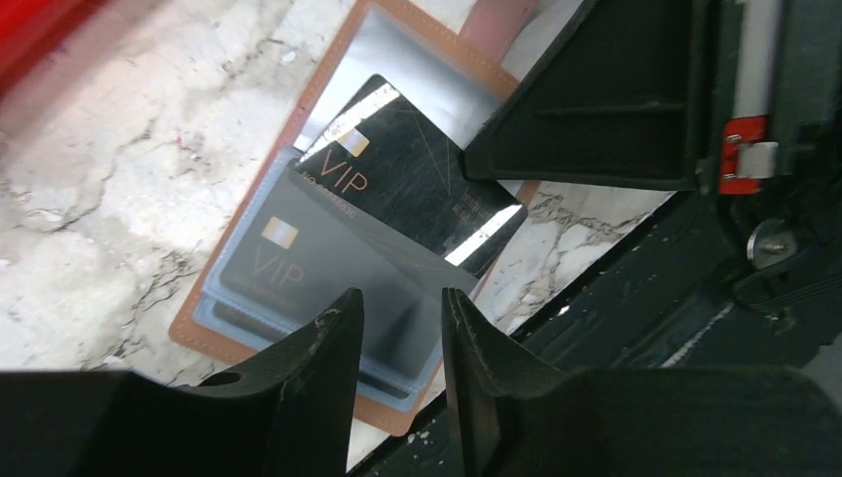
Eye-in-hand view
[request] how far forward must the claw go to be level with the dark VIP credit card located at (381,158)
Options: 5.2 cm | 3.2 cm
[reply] 5.2 cm
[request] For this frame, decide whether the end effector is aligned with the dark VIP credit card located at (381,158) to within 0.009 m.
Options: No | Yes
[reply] No
